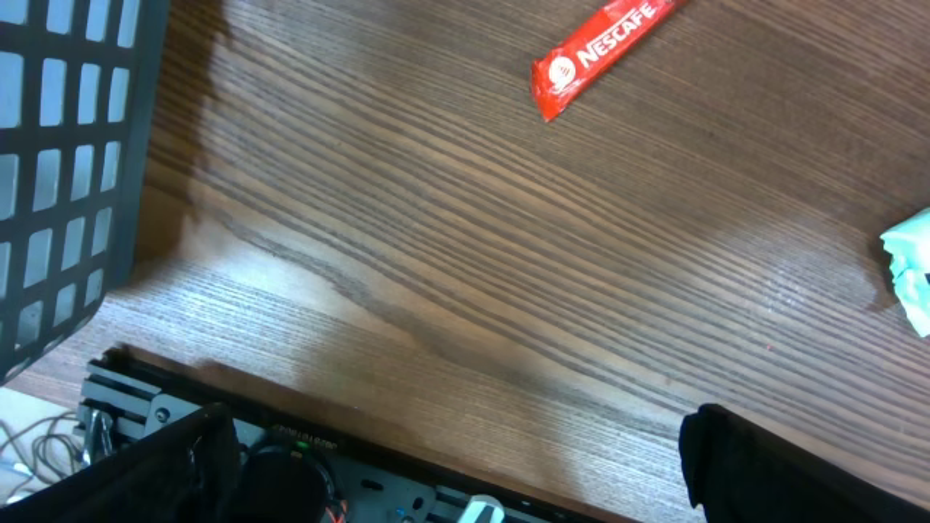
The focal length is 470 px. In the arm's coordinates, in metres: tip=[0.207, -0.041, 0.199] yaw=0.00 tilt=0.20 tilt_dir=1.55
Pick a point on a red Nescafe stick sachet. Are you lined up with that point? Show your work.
Red Nescafe stick sachet: pixel (579, 60)
Where the gripper would land: (463, 229)
Offset right in the image ≈ 0.064 m
Offset up in the image ≈ 0.101 m
Image right, in the arm's axes = (cos(yaw), sin(yaw)) = (cos(0.00), sin(0.00)) = (1.000, 0.000)
Image up, in the arm's axes = (-sin(yaw), cos(yaw)) = (0.000, 1.000)
Move = offset right × image right + offset up × image up = 0.064 × (1.000, 0.000) + 0.101 × (0.000, 1.000) = (0.064, 0.101) m
Target = tip + move = (0.207, -0.041) + (0.064, 0.101) = (0.271, 0.060) m
Length of the move = √(0.064² + 0.101²) = 0.120 m
Lined up (within 0.02 m)? 0.120 ≥ 0.02, so no
